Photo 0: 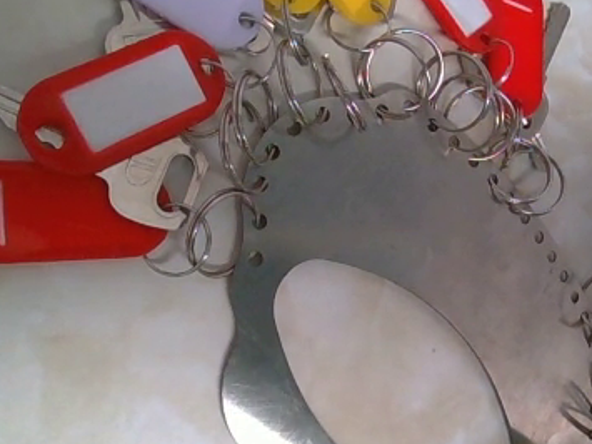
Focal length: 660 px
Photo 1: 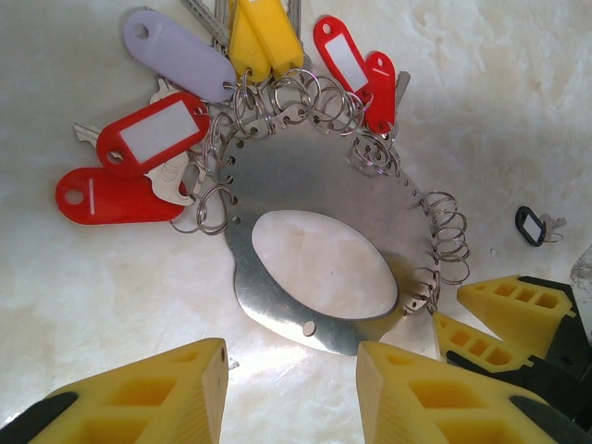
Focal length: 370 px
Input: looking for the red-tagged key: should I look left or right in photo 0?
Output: Left
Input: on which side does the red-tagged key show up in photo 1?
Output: Left
